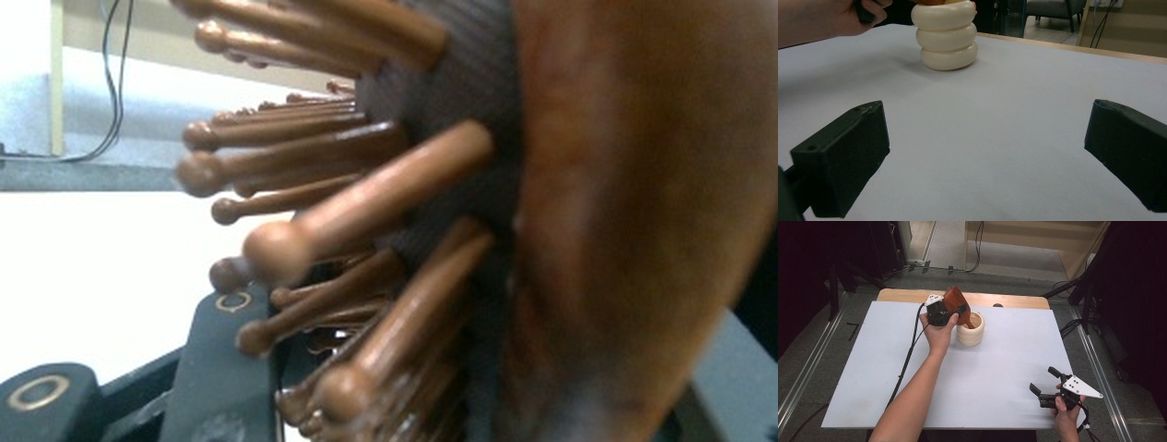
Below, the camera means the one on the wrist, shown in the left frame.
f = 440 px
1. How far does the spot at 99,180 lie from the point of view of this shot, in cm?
About 126.5 centimeters.
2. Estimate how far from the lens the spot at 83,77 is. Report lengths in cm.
About 120.7 centimeters.
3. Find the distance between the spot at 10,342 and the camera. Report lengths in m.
About 0.188 meters.
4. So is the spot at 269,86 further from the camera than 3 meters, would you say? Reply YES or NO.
NO.
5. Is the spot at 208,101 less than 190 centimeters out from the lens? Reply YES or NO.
YES.
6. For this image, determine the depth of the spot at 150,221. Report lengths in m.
About 0.293 meters.
